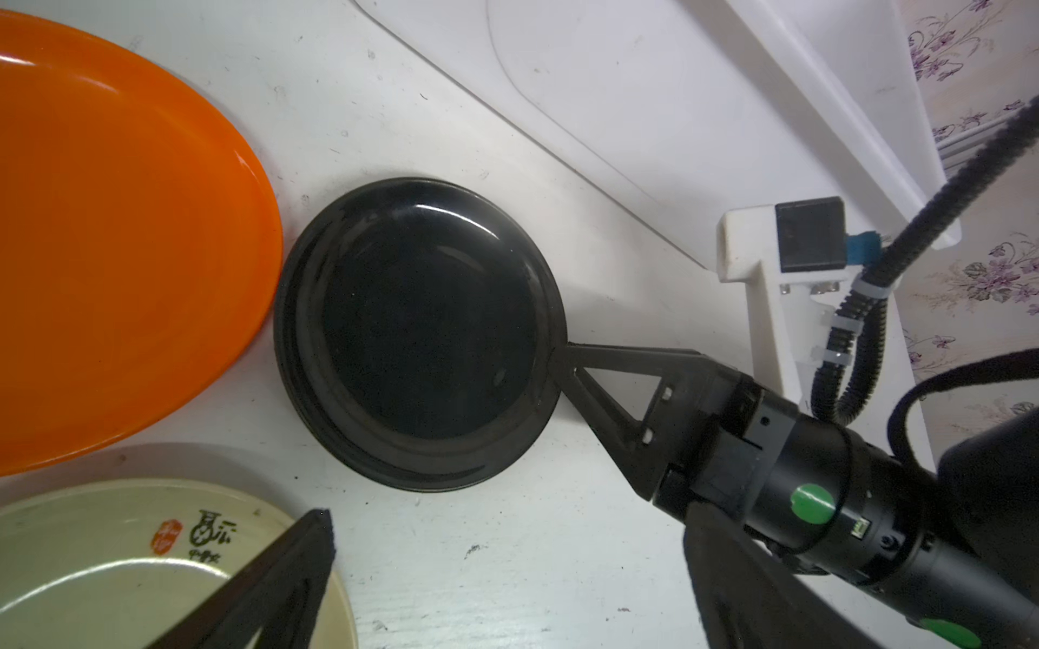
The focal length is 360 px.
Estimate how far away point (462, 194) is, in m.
0.20
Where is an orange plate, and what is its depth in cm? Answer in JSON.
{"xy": [142, 231], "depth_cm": 14.0}
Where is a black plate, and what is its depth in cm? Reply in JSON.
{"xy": [420, 325], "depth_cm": 19.1}
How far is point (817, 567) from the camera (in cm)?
14.9
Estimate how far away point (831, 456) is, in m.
0.14
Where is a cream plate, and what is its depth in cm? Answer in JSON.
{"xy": [117, 553], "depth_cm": 11.7}
